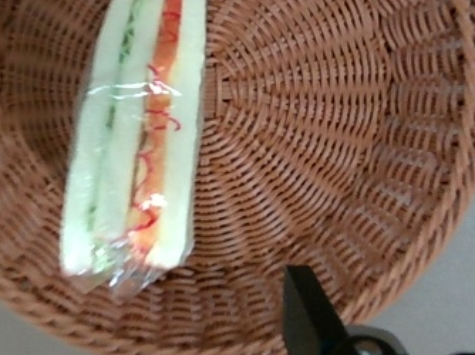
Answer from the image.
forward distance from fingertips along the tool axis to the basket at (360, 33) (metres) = 0.145
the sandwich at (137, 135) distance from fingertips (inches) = 3.1
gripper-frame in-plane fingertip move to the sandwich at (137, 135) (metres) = left by 0.011; up by 0.024
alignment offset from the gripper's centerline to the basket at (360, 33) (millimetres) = right by 102; up by 63
